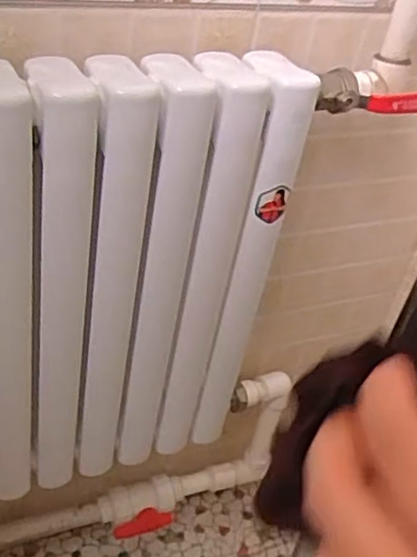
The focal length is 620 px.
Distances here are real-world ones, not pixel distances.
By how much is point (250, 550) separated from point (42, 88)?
2.989 ft

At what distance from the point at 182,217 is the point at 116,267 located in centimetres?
9.9

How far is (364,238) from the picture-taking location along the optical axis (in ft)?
3.26

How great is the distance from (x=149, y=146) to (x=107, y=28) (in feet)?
0.43

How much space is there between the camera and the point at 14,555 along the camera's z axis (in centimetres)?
104.2

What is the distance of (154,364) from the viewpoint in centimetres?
85.0

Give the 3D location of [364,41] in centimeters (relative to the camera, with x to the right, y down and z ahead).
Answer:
(18.7, -28.8, 76.9)

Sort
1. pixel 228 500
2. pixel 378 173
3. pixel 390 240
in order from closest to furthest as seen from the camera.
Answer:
pixel 378 173, pixel 390 240, pixel 228 500

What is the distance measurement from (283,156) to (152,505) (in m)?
0.62

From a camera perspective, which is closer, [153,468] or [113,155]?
[113,155]

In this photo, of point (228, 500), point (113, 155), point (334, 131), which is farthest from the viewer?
point (228, 500)

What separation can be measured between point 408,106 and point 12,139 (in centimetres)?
42.6

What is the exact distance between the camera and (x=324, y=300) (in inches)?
40.67

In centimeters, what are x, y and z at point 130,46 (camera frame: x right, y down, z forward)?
(-8.2, -24.3, 63.7)

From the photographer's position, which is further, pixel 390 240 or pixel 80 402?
pixel 390 240

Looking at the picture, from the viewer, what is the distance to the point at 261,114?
0.63m

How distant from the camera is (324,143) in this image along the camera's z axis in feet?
2.73

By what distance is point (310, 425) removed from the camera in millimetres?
192

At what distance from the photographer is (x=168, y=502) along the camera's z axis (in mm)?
1021

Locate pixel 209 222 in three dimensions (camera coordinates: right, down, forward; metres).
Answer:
(0.000, -0.067, 0.737)

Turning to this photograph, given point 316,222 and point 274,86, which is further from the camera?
point 316,222

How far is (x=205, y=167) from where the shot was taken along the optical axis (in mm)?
662

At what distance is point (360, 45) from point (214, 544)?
856mm
